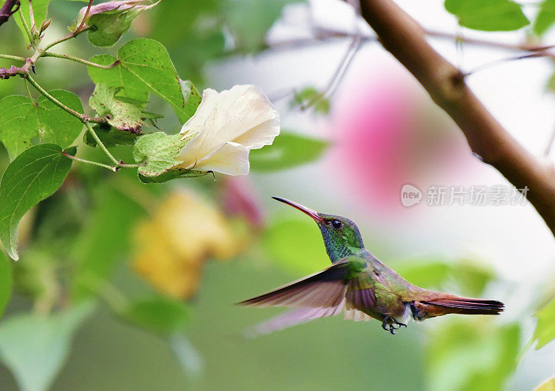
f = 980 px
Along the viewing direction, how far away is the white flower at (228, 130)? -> Along the camera's viewing axis, the white flower at (228, 130) is 36 cm out.
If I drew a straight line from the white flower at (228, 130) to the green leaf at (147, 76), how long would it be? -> The estimated distance from the green leaf at (147, 76) to the white flower at (228, 130) is 7 cm.
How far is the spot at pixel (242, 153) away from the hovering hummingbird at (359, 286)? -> A string stretched from the spot at pixel (242, 153) to the hovering hummingbird at (359, 286) would measure 8 cm.
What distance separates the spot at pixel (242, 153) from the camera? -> The depth of the spot at pixel (242, 153) is 36 cm.
